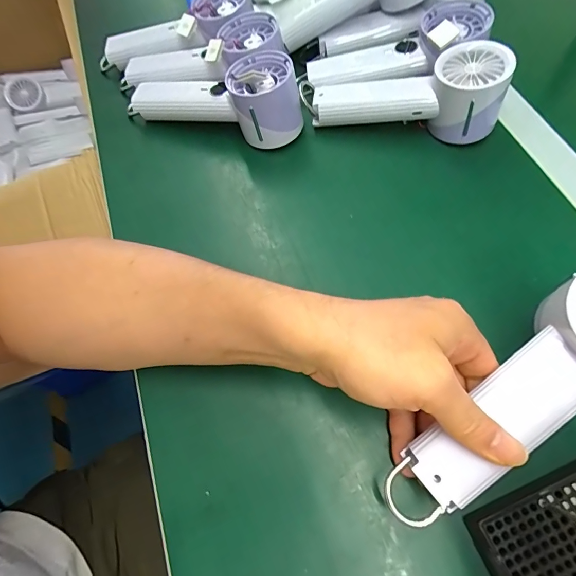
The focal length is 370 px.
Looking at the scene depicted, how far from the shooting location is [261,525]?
0.23 metres

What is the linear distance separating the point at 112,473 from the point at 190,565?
0.27 m

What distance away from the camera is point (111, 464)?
450 millimetres

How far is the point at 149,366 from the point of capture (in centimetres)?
27.2

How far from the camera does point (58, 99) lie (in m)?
0.67

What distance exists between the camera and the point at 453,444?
20.8 cm

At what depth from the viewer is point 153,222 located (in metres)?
0.39

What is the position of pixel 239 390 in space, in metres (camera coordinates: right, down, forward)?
(-0.036, 0.077, 0.276)

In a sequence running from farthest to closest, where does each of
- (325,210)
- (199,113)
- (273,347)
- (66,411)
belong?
(66,411), (199,113), (325,210), (273,347)

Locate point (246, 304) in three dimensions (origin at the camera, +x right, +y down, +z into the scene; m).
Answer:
(-0.025, 0.010, 0.217)

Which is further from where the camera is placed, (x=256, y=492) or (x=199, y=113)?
(x=199, y=113)

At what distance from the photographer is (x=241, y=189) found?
35.6cm

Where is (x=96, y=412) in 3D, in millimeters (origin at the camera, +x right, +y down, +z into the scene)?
(-541, 353, 1042)

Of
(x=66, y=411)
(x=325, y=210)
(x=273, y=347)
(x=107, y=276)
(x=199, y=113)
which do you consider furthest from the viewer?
(x=66, y=411)

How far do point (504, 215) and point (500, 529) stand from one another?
244mm

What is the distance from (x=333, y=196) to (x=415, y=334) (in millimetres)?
184

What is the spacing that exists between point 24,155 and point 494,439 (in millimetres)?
812

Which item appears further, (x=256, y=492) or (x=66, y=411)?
(x=66, y=411)

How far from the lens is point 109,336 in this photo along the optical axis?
0.24m

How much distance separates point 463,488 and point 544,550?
6.7 centimetres

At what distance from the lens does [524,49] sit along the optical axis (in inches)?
31.66

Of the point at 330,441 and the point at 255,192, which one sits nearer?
the point at 330,441

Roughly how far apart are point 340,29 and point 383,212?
222mm
